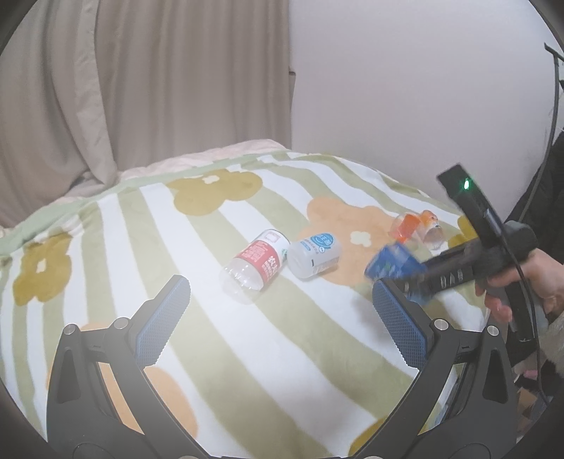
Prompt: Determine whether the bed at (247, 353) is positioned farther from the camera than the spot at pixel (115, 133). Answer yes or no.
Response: No

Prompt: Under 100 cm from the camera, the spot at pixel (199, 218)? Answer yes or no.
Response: Yes

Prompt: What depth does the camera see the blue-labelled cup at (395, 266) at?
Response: Around 22.7 cm

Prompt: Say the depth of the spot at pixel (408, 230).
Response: Around 41.6 cm

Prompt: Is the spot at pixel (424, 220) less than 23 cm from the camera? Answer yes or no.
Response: No

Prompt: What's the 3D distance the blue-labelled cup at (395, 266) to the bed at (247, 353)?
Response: Around 21.4 cm

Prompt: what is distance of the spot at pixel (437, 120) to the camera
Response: Around 56.4 cm

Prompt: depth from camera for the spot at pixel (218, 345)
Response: Around 24.5 cm

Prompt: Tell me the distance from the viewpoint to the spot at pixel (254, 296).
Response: Around 32.0 cm

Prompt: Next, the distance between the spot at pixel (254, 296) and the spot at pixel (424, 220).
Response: Around 41.1 cm

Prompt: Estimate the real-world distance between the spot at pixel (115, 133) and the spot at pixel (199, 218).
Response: Around 64.4 cm

